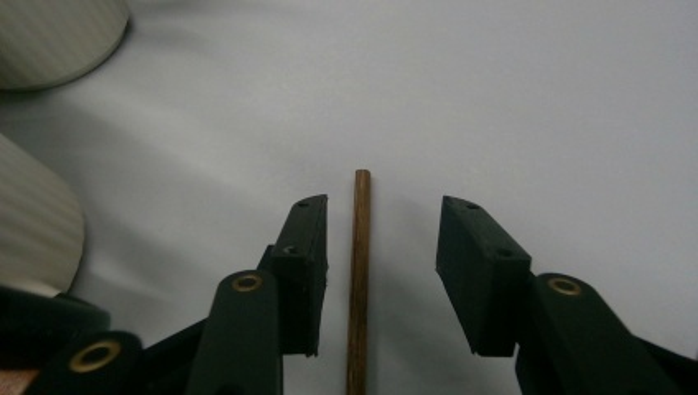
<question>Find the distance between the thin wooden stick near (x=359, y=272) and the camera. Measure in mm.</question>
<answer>About 124 mm</answer>
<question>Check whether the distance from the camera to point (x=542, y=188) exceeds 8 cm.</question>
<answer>Yes</answer>
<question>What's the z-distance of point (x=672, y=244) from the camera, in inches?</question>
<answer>About 5.1 in</answer>
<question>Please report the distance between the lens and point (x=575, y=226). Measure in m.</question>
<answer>About 0.132 m</answer>
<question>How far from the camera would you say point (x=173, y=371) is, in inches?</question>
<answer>About 2.4 in</answer>
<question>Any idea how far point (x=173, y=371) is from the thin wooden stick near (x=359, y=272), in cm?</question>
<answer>About 7.2 cm</answer>
